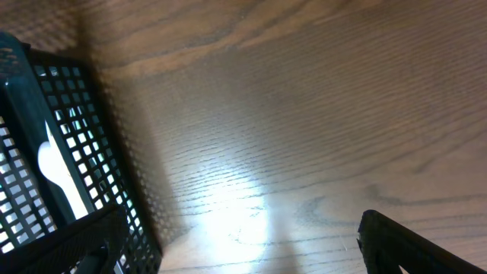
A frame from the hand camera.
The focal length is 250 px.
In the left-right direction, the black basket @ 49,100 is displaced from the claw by 15 cm left.
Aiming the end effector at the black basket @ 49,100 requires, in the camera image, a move up.
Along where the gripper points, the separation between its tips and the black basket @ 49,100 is 11 cm.
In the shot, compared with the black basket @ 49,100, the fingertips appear lower.
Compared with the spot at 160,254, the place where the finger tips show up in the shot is higher.
